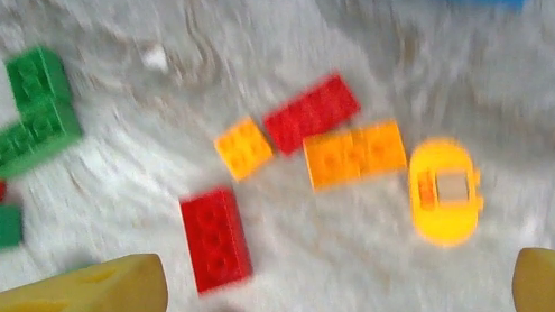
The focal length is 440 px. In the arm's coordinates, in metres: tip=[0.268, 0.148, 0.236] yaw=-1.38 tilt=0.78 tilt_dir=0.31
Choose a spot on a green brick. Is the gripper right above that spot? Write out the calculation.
Green brick: pixel (48, 128)
Spot straight below the gripper: (376, 260)
Error right in the picture ≈ -0.237 m
Error up in the picture ≈ 0.096 m
Picture right, in the arm's axes = (cos(yaw), sin(yaw)) = (cos(-1.38), sin(-1.38)) = (0.190, -0.982)
Picture up, in the arm's axes = (-sin(yaw), cos(yaw)) = (0.982, 0.190)
Move = error right × picture right + error up × picture up = -0.237 × (0.190, -0.982) + 0.096 × (0.982, 0.190) = (0.049, 0.251) m
Target = tip + move = (0.268, 0.148) + (0.049, 0.251) = (0.317, 0.399) m
Distance to move = √(0.049² + 0.251²) = 0.256 m
Lined up (within 0.02 m)? 0.256 ≥ 0.02, so no
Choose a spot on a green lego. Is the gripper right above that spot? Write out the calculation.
Green lego: pixel (36, 73)
Spot straight below the gripper: (376, 260)
Error right in the picture ≈ -0.255 m
Error up in the picture ≈ 0.140 m
Picture right, in the arm's axes = (cos(yaw), sin(yaw)) = (cos(-1.38), sin(-1.38)) = (0.190, -0.982)
Picture up, in the arm's axes = (-sin(yaw), cos(yaw)) = (0.982, 0.190)
Move = error right × picture right + error up × picture up = -0.255 × (0.190, -0.982) + 0.140 × (0.982, 0.190) = (0.089, 0.277) m
Target = tip + move = (0.268, 0.148) + (0.089, 0.277) = (0.357, 0.425) m
Distance to move = √(0.089² + 0.277²) = 0.291 m
Lined up (within 0.02 m)? 0.291 ≥ 0.02, so no
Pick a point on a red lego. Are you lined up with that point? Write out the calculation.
Red lego: pixel (330, 103)
Spot straight below the gripper: (376, 260)
Error right in the picture ≈ -0.027 m
Error up in the picture ≈ 0.103 m
Picture right, in the arm's axes = (cos(yaw), sin(yaw)) = (cos(-1.38), sin(-1.38)) = (0.190, -0.982)
Picture up, in the arm's axes = (-sin(yaw), cos(yaw)) = (0.982, 0.190)
Move = error right × picture right + error up × picture up = -0.027 × (0.190, -0.982) + 0.103 × (0.982, 0.190) = (0.096, 0.046) m
Target = tip + move = (0.268, 0.148) + (0.096, 0.046) = (0.364, 0.194) m
Distance to move = √(0.096² + 0.046²) = 0.106 m
Lined up (within 0.02 m)? 0.106 ≥ 0.02, so no
